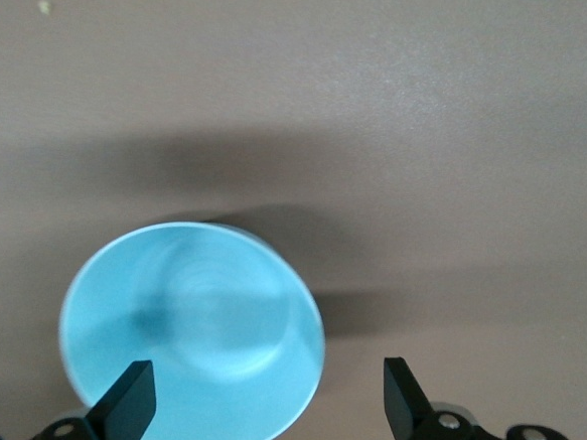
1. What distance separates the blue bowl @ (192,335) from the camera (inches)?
~8.6 in
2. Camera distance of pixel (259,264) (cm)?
~20.7 cm
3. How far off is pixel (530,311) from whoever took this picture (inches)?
~8.3 in
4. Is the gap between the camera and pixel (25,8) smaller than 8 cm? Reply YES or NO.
NO
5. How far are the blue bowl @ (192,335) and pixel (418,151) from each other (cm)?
~15.7 cm
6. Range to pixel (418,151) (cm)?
~19.4 cm
